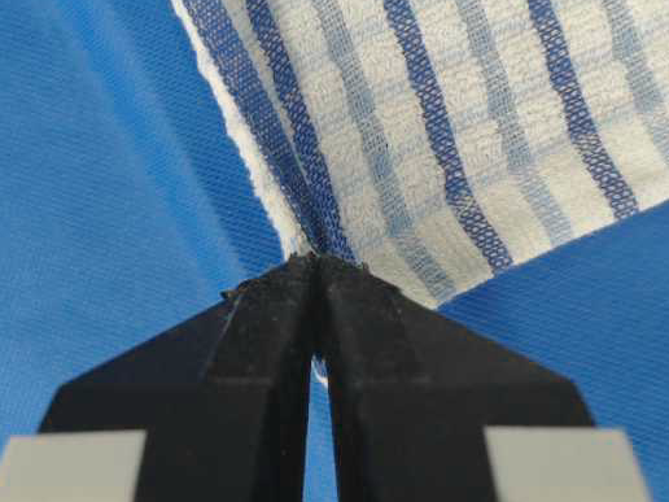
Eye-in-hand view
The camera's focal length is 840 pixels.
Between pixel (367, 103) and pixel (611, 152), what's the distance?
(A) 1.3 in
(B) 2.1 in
(B)
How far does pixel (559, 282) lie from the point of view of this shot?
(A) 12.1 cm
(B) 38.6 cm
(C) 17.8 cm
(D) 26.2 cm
(C)
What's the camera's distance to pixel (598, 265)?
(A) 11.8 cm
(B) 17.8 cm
(B)
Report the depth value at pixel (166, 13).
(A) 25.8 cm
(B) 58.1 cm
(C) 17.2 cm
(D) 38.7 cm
(C)
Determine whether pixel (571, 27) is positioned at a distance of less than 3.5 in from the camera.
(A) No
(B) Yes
(A)
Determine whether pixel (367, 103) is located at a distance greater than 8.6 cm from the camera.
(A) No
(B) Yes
(B)
